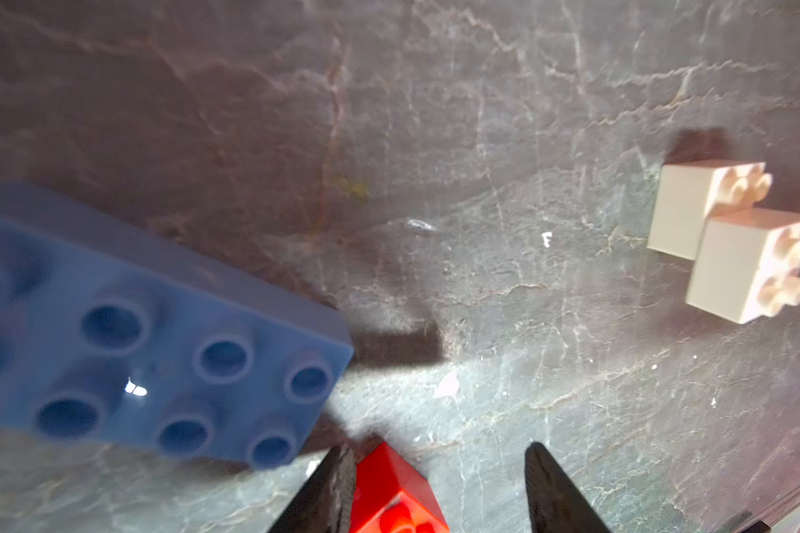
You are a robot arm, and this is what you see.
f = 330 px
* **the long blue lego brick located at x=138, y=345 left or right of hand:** left
